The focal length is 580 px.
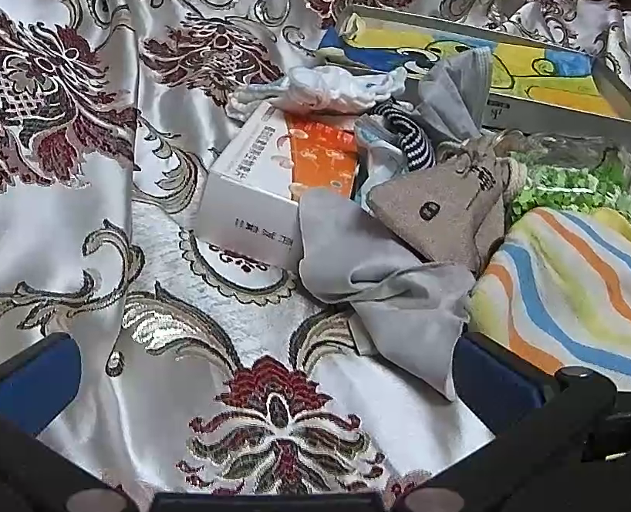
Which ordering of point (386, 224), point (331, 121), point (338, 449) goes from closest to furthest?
point (338, 449) → point (386, 224) → point (331, 121)

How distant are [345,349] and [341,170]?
12.7 cm

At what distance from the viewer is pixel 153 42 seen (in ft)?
1.701

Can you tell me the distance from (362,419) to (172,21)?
1.532 feet

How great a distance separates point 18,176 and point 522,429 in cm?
26.1

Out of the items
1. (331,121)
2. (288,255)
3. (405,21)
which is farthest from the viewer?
(405,21)

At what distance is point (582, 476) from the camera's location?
65 mm

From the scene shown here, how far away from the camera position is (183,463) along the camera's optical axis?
208mm

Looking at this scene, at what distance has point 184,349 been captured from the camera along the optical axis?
243 mm

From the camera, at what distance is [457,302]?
0.258 m

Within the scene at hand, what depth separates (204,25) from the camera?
0.538m

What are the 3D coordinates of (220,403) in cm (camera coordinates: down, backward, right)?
(6.0, -22.7, -3.8)

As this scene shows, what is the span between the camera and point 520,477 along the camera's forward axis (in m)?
0.069

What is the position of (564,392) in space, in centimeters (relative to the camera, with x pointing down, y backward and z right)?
(2.4, -9.2, 4.3)

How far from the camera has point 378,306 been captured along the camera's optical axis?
26.8cm

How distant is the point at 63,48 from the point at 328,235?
0.239 m

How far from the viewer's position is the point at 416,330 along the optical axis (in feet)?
0.839

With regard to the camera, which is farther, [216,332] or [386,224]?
[386,224]

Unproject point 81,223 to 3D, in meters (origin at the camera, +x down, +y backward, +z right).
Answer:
(-0.015, -0.262, -0.112)

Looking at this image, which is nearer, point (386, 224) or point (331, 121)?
point (386, 224)

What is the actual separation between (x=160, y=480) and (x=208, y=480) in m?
0.018

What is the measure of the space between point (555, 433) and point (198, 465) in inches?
6.32
